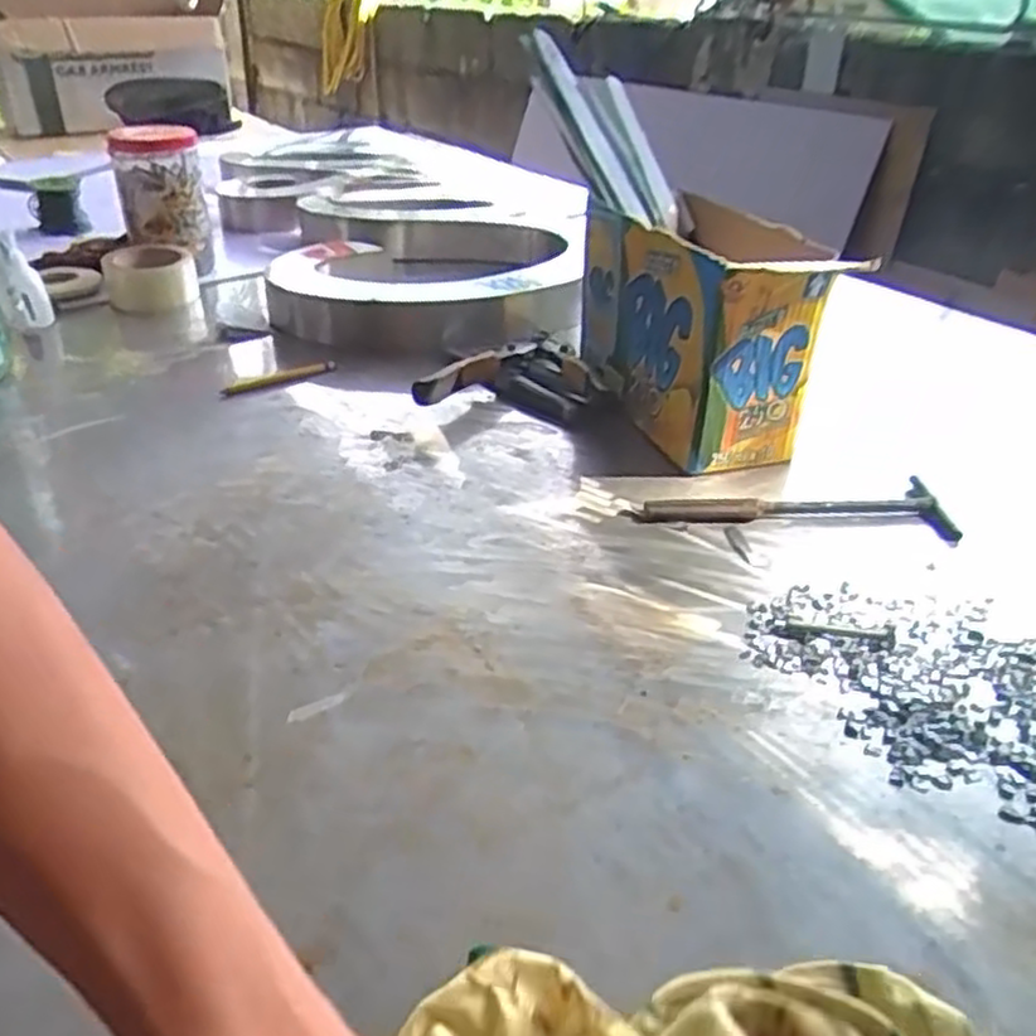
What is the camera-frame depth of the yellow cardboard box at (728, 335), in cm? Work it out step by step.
Edge pixels: (584, 265), (878, 265)
Physical size across the line of sight ≈ 25.7 cm
Size in the image = 878 - 584 = 294 px
Focal length ≈ 890 px
Depth = focal length · physical size / size in the image = 890 · 25.7 / 294 = 77.8 cm
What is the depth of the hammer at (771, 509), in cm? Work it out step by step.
Edge pixels: (620, 511), (961, 533)
Physical size across the line of sight ≈ 25.7 cm
Size in the image = √((961 - 620)² + (533 - 511)²) = 342 px
Depth = focal length · physical size / size in the image = 890 · 25.7 / 342 = 66.9 cm
